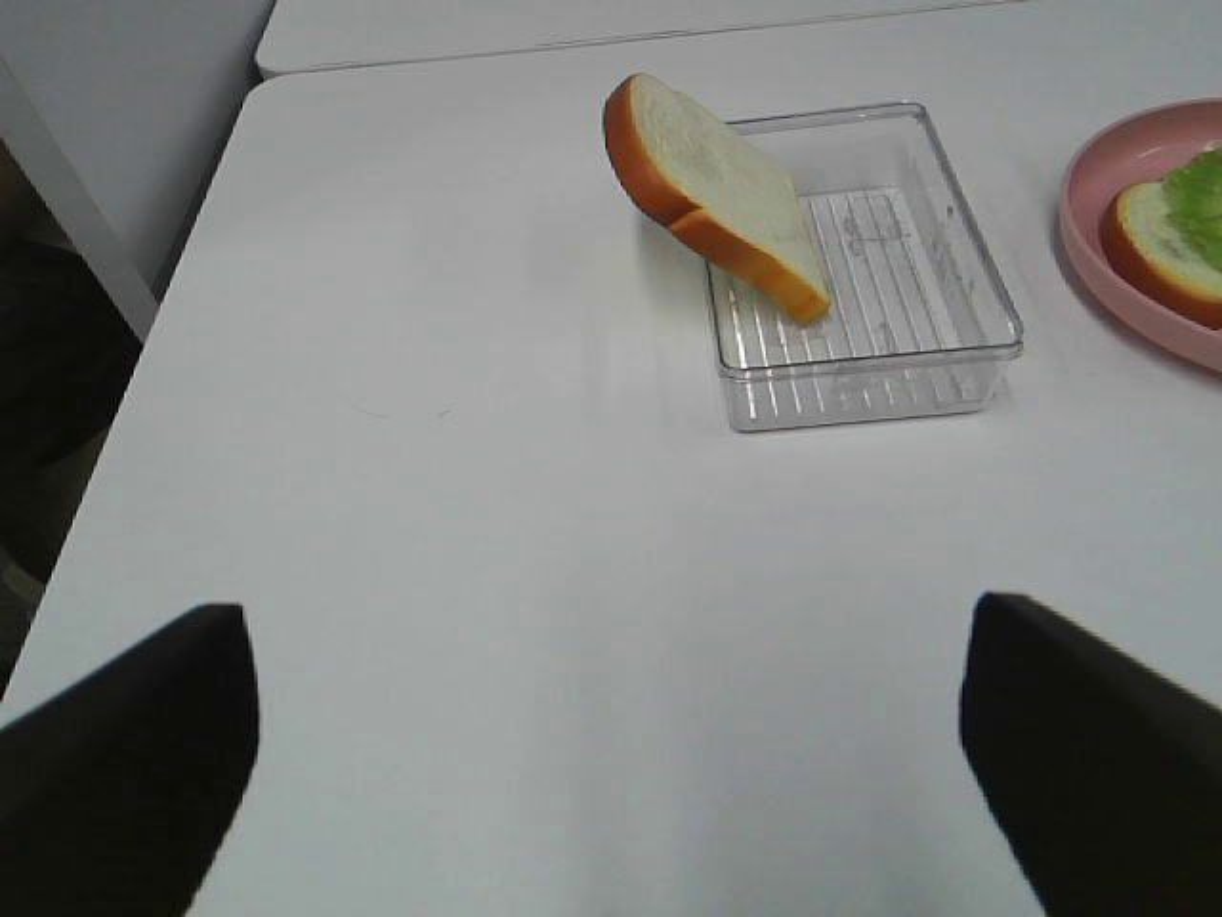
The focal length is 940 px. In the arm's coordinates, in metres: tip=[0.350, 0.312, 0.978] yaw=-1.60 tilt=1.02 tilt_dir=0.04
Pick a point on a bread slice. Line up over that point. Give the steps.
Bread slice: at (715, 190)
Going straight down, the gripper lands: below the picture
Gap right in the picture ≈ 0.037 m
Gap up in the picture ≈ 0.310 m
Picture right, in the arm's axes = (cos(yaw), sin(yaw)) = (cos(-1.60), sin(-1.60)) = (-0.029, -1.000)
Picture up, in the arm's axes = (-sin(yaw), cos(yaw)) = (1.000, -0.029)
Move = gap right · picture right + gap up · picture up = 0.037 · (-0.029, -1.000) + 0.310 · (1.000, -0.029) = (0.309, -0.046) m
Goal = tip + move = (0.350, 0.312) + (0.309, -0.046) = (0.659, 0.266) m
Distance to move = √(0.309² + (-0.046)²) = 0.312 m
Lined up already (within 0.02 m)? 0.312 ≥ 0.02, so no
